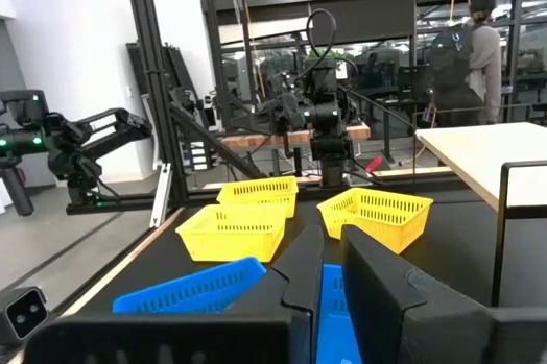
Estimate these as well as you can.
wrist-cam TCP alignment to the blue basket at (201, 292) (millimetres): 127 to the left, 184 down
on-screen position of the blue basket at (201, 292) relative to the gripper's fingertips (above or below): below
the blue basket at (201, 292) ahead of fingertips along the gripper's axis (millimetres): 210
